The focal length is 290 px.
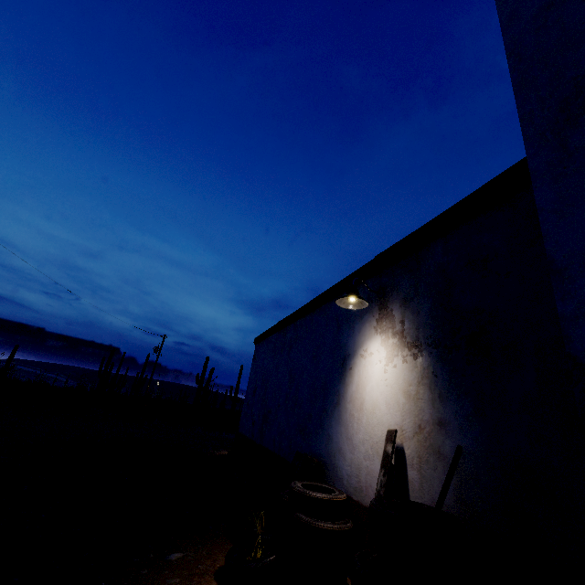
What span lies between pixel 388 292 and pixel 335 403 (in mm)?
2066

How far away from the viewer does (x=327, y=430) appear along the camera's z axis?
486 cm

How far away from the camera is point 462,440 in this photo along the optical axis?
2.65 metres

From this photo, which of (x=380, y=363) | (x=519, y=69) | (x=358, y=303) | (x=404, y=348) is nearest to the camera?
(x=519, y=69)

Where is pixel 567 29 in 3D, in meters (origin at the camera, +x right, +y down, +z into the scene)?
(0.98, -0.93, 1.04)

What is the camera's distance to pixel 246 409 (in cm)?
1026

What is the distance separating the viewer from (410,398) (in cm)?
337

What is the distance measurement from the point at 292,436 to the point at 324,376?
1.68 m

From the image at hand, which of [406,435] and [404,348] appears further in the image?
[404,348]

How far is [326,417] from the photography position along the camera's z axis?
5000 millimetres

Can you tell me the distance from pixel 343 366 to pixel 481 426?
2.55m

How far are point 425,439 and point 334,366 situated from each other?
2.31 meters

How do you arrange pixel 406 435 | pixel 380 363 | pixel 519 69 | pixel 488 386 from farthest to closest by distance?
pixel 380 363, pixel 406 435, pixel 488 386, pixel 519 69

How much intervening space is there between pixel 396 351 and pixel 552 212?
3126 millimetres

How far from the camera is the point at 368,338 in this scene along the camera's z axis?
448 centimetres

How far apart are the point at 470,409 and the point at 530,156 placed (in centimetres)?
238

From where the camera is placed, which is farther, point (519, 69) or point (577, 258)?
point (519, 69)

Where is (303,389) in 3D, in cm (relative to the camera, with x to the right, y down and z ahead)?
(24, 206, 618)

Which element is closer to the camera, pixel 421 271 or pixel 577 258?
pixel 577 258

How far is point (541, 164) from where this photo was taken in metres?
0.99

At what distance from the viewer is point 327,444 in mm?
4738

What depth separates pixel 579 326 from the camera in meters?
0.77

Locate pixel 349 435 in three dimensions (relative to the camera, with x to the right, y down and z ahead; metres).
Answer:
(0.83, 2.08, 4.26)
